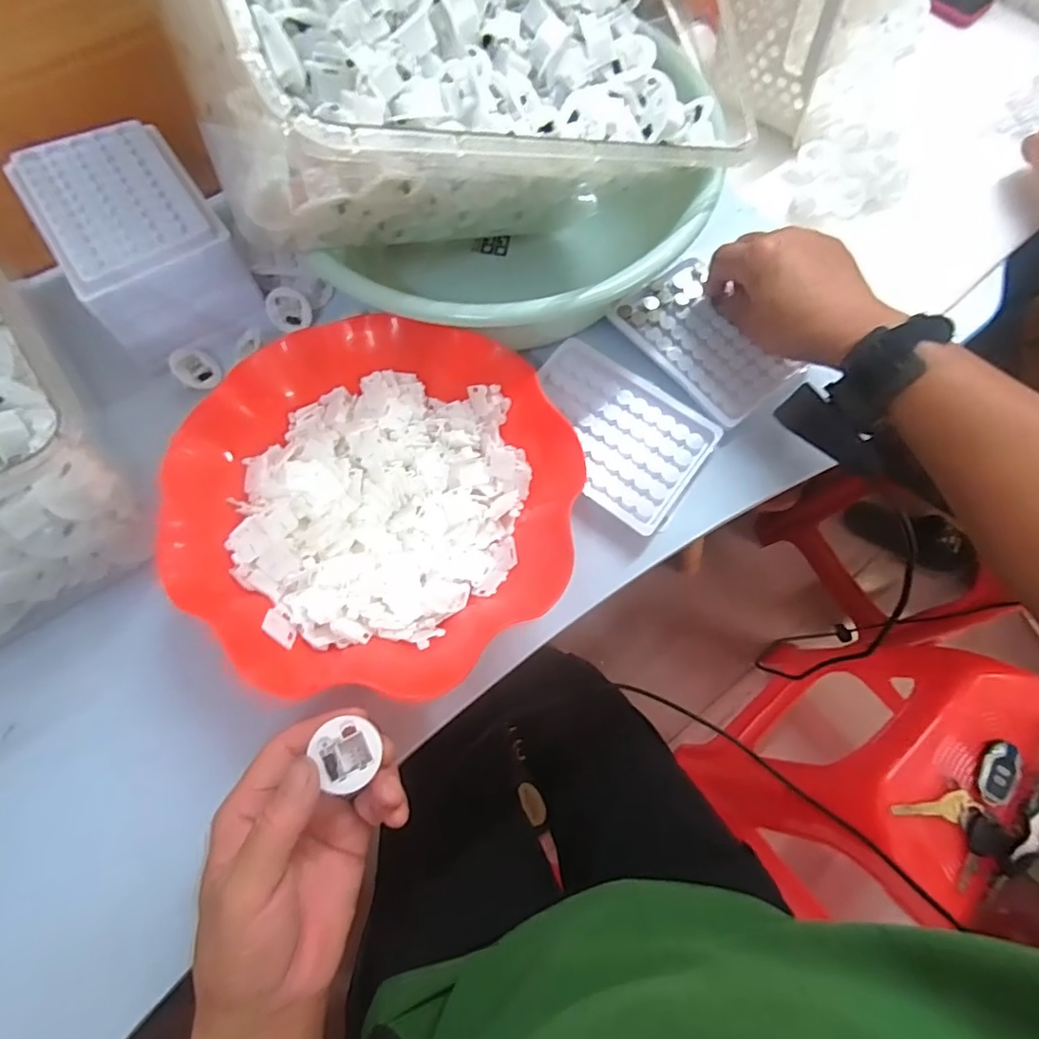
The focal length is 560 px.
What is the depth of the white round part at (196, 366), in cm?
39.4
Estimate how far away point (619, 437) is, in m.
0.378
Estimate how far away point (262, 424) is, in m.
0.305
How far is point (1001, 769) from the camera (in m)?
0.529
